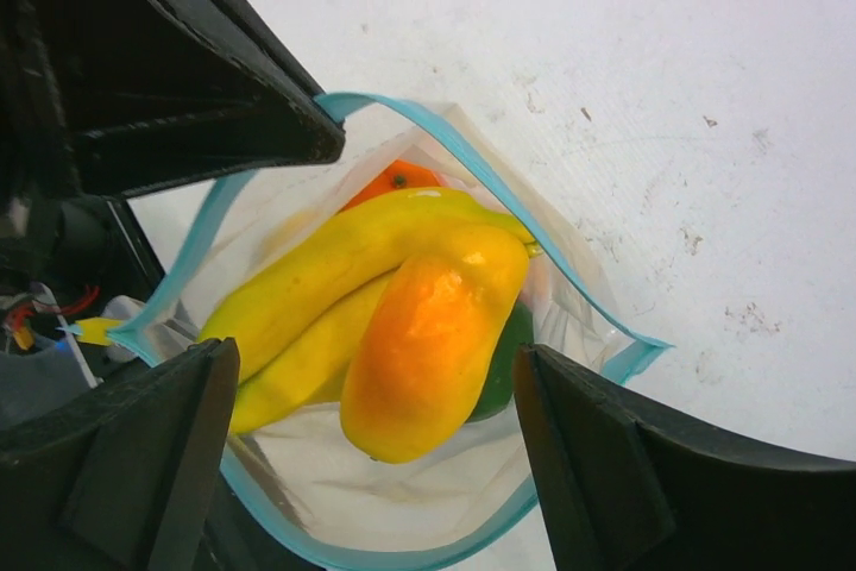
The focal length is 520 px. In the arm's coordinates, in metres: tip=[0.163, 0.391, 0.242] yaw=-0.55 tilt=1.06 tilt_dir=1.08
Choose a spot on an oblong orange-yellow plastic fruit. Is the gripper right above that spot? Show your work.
Oblong orange-yellow plastic fruit: pixel (417, 374)
Where the gripper would land: (392, 357)
Gap right in the picture ≈ 0.011 m
Gap up in the picture ≈ -0.006 m
Picture right, in the arm's axes = (cos(yaw), sin(yaw)) = (cos(-0.55), sin(-0.55)) = (0.853, -0.523)
Picture up, in the arm's axes = (-sin(yaw), cos(yaw)) = (0.523, 0.853)
Move = gap right × picture right + gap up × picture up = 0.011 × (0.853, -0.523) + (-0.006) × (0.523, 0.853) = (0.006, -0.011) m
New position = tip + move = (0.163, 0.391) + (0.006, -0.011) = (0.169, 0.380) m
Distance to move = √(0.006² + (-0.011)²) = 0.013 m
Lined up (within 0.02 m)? 0.013 < 0.02, so yes
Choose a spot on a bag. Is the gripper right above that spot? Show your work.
Bag: pixel (364, 514)
Where the gripper would land: (392, 357)
Gap right in the picture ≈ -0.033 m
Gap up in the picture ≈ -0.101 m
Picture right, in the arm's axes = (cos(yaw), sin(yaw)) = (cos(-0.55), sin(-0.55)) = (0.853, -0.523)
Picture up, in the arm's axes = (-sin(yaw), cos(yaw)) = (0.523, 0.853)
Move = gap right × picture right + gap up × picture up = -0.033 × (0.853, -0.523) + (-0.101) × (0.523, 0.853) = (-0.081, -0.069) m
New position = tip + move = (0.163, 0.391) + (-0.081, -0.069) = (0.082, 0.322) m
Distance to move = √((-0.081)² + (-0.069)²) = 0.106 m
Lined up (within 0.02 m)? 0.106 ≥ 0.02, so no
